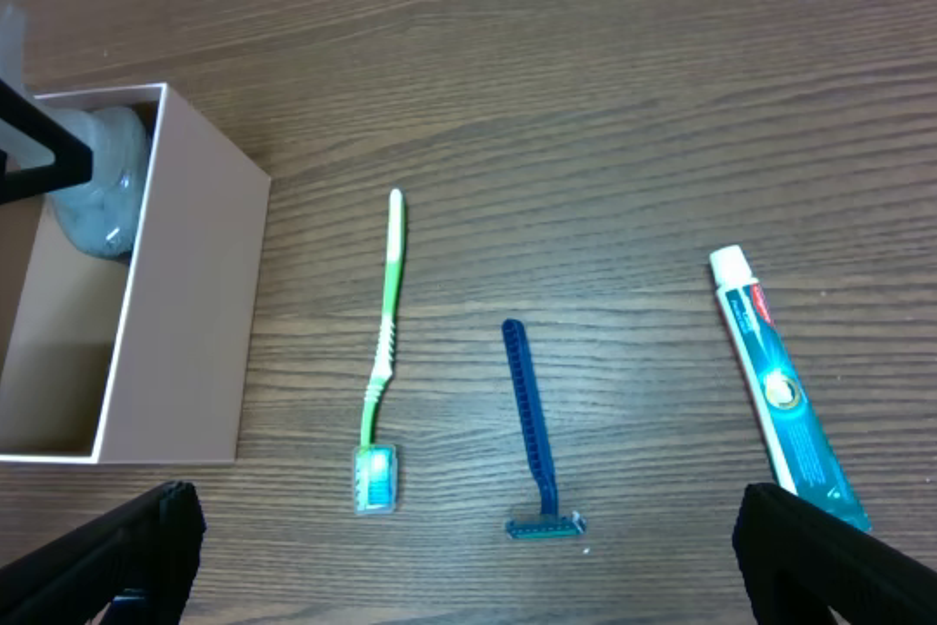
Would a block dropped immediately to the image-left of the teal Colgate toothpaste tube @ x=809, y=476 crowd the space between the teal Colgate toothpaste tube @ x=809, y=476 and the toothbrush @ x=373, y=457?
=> yes
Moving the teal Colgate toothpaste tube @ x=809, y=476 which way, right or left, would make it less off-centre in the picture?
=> left
